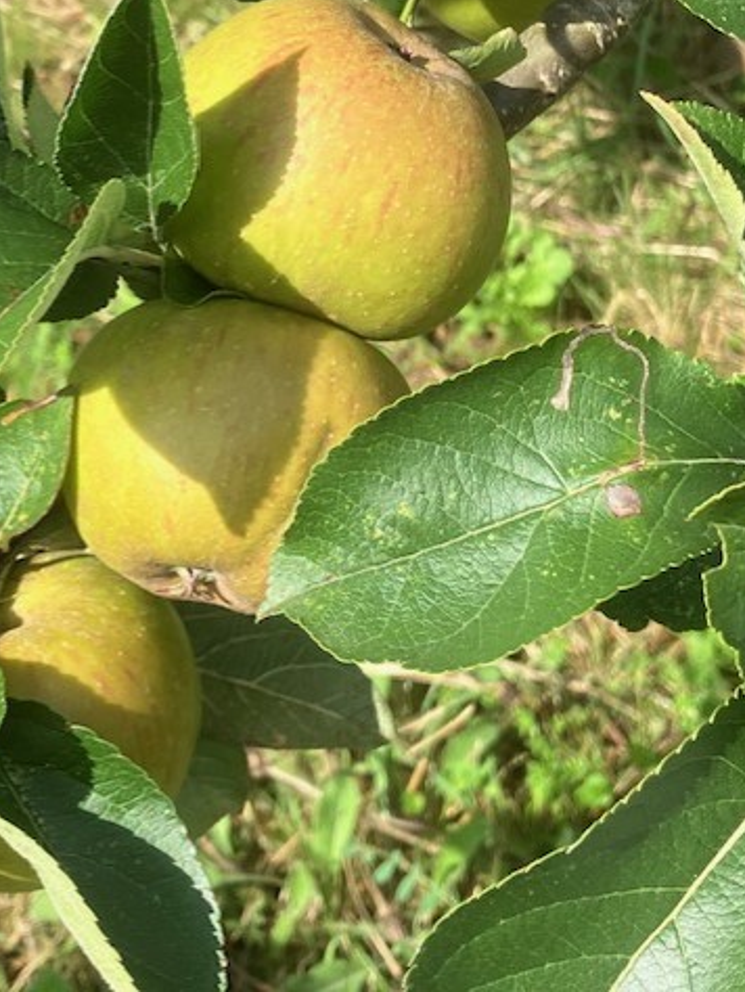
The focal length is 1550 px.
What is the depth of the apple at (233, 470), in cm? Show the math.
Endpoints: (313, 318), (131, 582)
Physical size ≈ 5.8 cm
Apparent size = √((313 − 131)² + (582 − 318)²) = 321 px
Depth = focal length × physical size / apparent size = 1550 × 5.8 / 321 = 28.0 cm
